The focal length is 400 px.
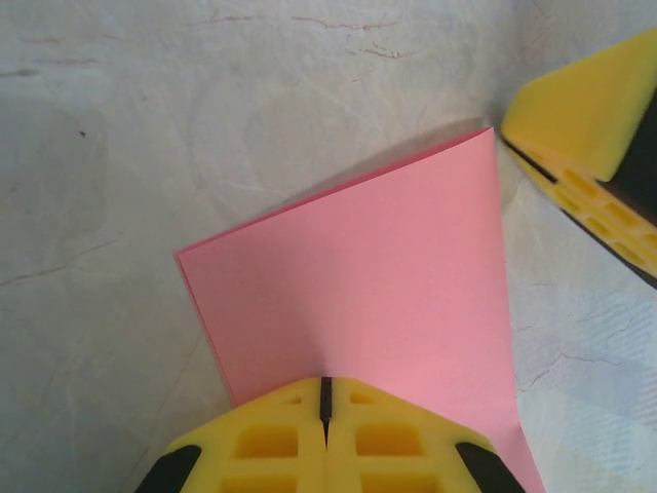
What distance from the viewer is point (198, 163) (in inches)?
2.75

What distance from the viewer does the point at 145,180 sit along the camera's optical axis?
65 millimetres

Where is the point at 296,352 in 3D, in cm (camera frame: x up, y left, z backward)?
(-2.3, 0.6, -8.8)

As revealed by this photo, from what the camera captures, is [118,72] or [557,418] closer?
[118,72]

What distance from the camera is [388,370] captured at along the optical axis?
107 mm

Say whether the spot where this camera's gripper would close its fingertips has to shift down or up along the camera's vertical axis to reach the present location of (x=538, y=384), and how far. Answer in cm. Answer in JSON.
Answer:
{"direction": "down", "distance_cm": 2.3}

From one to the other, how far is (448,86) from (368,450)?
0.090m

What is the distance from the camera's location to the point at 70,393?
0.063 meters

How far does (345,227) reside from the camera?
9.1 centimetres

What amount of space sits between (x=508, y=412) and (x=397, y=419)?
0.357 ft

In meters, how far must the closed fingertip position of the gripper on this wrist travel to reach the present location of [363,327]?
0.019

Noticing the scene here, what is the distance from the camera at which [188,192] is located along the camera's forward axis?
0.228 ft

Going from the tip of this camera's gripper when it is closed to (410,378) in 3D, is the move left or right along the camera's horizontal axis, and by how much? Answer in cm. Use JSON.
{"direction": "right", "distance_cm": 2.4}

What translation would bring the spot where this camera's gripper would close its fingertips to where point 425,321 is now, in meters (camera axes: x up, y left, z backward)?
(0.014, -0.028, -0.021)

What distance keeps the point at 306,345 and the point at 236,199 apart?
3.6 centimetres

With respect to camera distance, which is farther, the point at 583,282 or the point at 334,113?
the point at 583,282

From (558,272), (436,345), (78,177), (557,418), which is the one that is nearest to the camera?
(78,177)

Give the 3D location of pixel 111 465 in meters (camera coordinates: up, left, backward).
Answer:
(-0.037, 0.036, -0.068)

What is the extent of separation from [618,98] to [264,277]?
8.4 cm

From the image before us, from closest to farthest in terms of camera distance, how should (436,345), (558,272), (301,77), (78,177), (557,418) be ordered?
(78,177) → (301,77) → (436,345) → (558,272) → (557,418)

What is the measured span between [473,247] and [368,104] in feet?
0.190

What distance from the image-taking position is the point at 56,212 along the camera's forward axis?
0.058 metres

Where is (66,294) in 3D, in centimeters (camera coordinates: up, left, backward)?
(-0.7, 3.9, -6.0)

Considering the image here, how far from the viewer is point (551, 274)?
6.39 inches

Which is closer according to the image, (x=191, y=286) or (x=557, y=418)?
(x=191, y=286)

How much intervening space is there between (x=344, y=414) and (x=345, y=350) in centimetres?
2.6

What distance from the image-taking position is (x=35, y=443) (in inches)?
2.39
